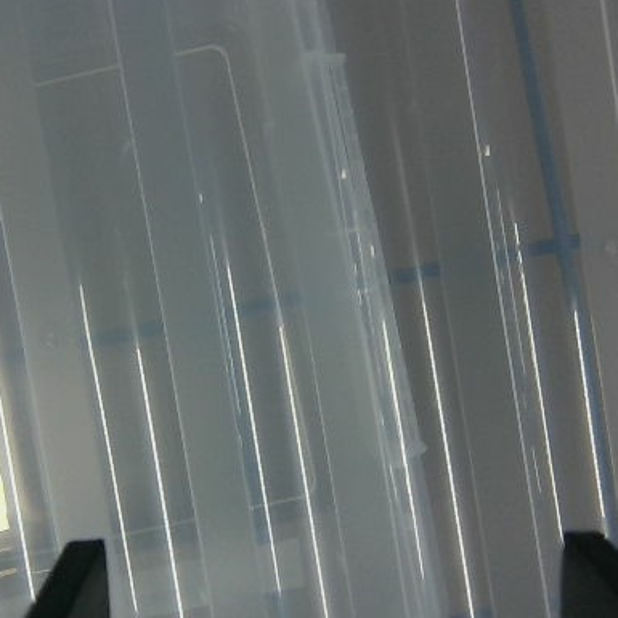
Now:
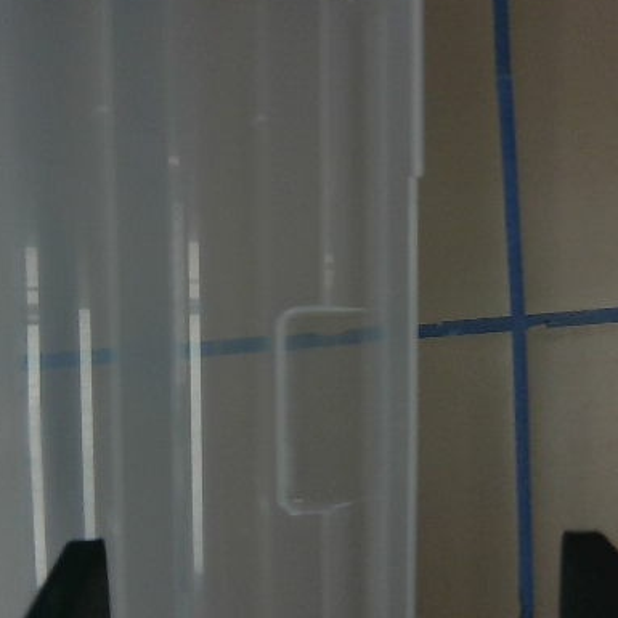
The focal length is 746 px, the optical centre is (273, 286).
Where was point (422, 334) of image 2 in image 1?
out of view
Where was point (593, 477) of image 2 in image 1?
out of view
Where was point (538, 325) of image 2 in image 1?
out of view
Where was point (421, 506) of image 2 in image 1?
out of view
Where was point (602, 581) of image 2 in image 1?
on the gripper
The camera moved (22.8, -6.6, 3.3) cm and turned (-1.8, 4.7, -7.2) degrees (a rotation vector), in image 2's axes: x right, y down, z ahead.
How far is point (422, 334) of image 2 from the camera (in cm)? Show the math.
Match in image 1: out of view, so can't triangulate
Depth ~ 49.0 cm
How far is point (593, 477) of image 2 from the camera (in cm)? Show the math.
Match in image 1: out of view, so can't triangulate
Depth ~ 50.7 cm
